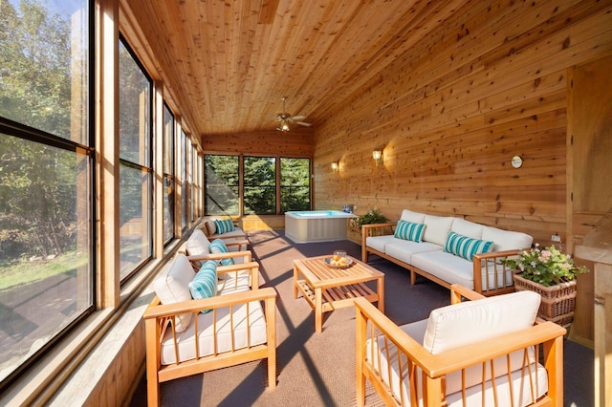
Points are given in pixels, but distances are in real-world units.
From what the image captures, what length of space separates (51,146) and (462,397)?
7.03 ft

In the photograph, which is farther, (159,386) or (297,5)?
(297,5)

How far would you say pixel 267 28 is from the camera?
2891 millimetres

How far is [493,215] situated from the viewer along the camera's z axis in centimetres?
316

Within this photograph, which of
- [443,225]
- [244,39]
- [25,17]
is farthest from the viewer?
[443,225]

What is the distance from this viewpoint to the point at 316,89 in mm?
5398

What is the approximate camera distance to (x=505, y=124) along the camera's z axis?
297cm

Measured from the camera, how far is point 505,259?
7.91 ft

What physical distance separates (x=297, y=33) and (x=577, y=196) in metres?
3.43

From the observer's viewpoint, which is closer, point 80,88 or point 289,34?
point 80,88

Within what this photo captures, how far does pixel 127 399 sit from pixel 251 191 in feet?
22.9

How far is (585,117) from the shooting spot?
211 cm

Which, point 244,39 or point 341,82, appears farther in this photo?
point 341,82

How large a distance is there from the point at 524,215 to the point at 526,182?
0.38 meters

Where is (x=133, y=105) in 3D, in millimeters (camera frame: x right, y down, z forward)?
(-1539, -874, 2213)

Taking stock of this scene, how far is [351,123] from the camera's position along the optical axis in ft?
20.8

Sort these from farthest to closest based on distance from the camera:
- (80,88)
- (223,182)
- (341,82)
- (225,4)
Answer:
(223,182) → (341,82) → (225,4) → (80,88)

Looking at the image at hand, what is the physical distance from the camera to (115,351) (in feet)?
4.31

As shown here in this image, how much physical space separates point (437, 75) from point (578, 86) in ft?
6.41

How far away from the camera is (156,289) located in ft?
4.96

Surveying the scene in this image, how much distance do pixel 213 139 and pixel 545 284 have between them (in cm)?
794

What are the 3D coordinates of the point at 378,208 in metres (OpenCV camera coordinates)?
(1.59, 0.12, 5.48)

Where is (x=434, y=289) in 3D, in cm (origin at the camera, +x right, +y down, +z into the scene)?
(166, 110, 320)
